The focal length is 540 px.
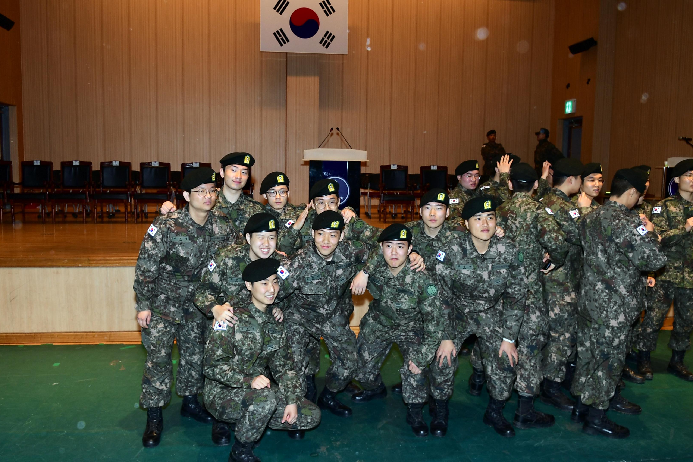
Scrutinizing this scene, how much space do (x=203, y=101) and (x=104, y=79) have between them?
2.20 meters

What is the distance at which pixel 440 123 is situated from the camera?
13337mm

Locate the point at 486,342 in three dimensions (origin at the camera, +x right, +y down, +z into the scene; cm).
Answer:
(90, 72, 351)

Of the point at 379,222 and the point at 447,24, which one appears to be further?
the point at 447,24

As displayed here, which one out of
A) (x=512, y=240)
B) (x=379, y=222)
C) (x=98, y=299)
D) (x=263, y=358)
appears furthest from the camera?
(x=379, y=222)

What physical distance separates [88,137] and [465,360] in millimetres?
10561

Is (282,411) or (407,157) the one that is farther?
(407,157)

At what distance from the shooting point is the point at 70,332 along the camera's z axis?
5.19m

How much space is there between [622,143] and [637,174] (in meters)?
9.26

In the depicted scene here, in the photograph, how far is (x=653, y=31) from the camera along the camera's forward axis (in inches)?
421

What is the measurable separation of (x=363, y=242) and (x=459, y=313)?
2.75 ft

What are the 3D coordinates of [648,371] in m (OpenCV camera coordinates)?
(2.50, 1.16, 4.55)

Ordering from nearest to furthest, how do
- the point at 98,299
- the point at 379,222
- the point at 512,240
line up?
the point at 512,240 < the point at 98,299 < the point at 379,222

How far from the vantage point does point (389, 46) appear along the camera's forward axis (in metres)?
12.9

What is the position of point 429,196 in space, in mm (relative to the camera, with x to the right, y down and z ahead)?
(561, -230, 3678)

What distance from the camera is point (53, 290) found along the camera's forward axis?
512 cm

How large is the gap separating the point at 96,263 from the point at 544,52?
39.8 feet

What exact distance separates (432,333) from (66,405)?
2640 mm

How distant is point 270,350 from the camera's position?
3.08m

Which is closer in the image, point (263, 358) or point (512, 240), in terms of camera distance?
point (263, 358)

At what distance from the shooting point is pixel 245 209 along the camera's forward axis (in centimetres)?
416

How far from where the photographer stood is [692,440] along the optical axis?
344 cm

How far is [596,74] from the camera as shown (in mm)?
11969
